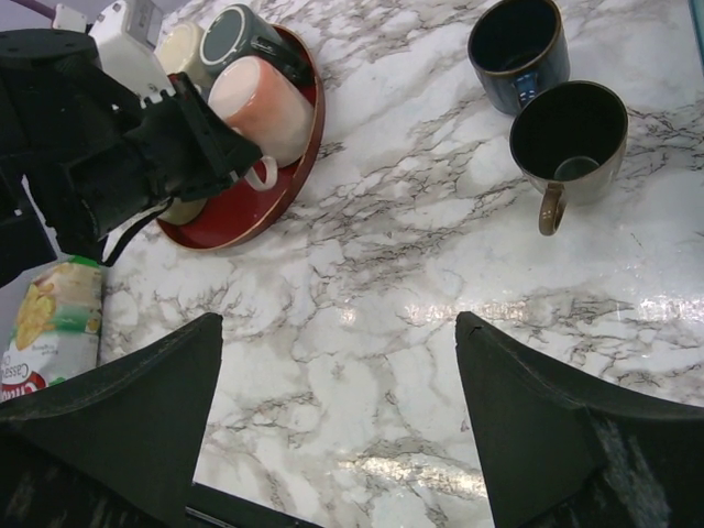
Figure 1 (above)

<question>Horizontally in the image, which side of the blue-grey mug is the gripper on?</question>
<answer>Left</answer>
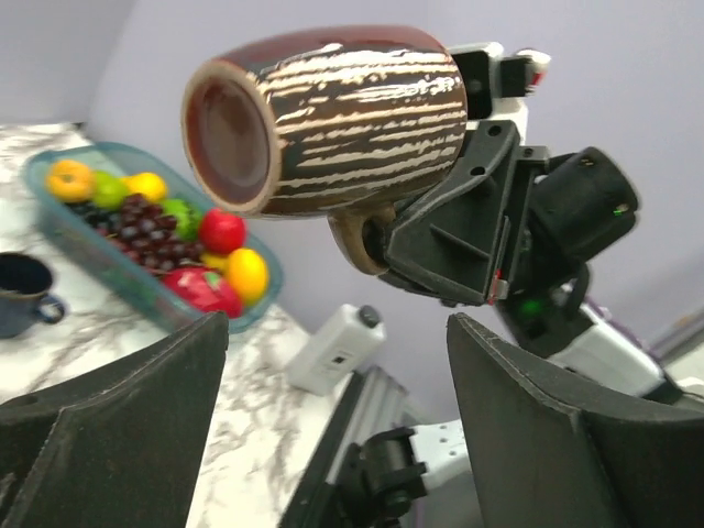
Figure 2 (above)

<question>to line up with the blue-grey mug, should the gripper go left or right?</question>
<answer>Left</answer>
